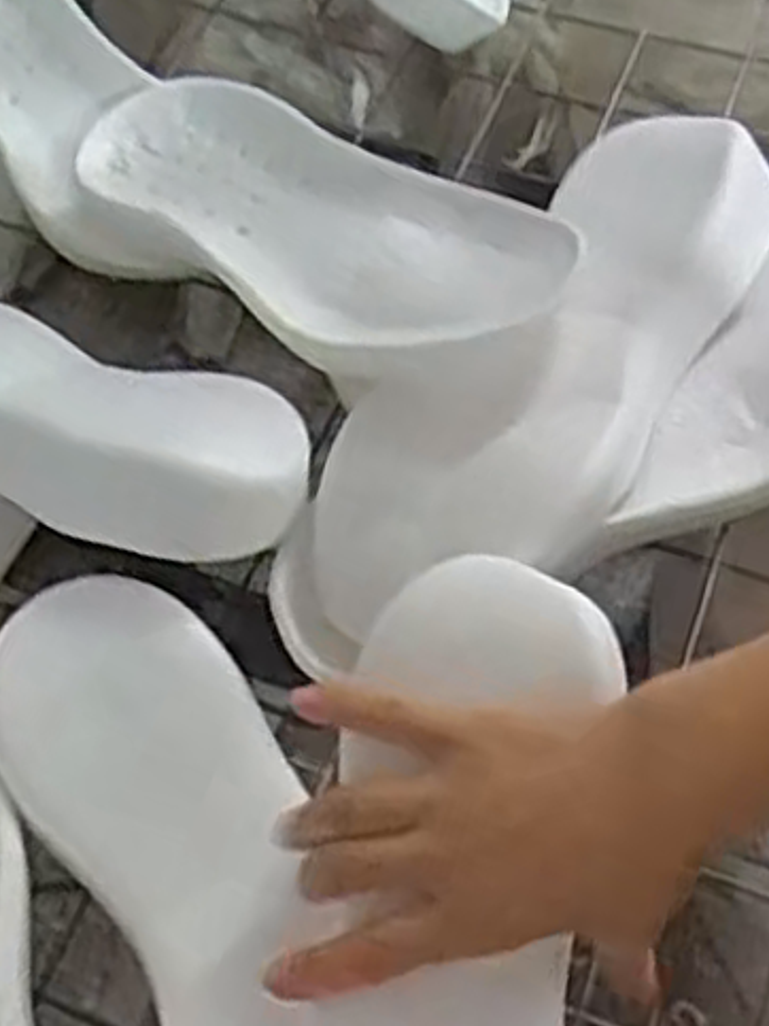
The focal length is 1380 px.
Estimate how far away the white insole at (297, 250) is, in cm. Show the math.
Edge pixels: (89, 129), (537, 321)
True size ≈ 23.2 cm
Size in pixels = √((537 − 89)² + (321 − 129)²) = 487 px
Depth = focal length × true size ÷ size in pixels = 1380 × 23.2 ÷ 487 = 65.7 cm
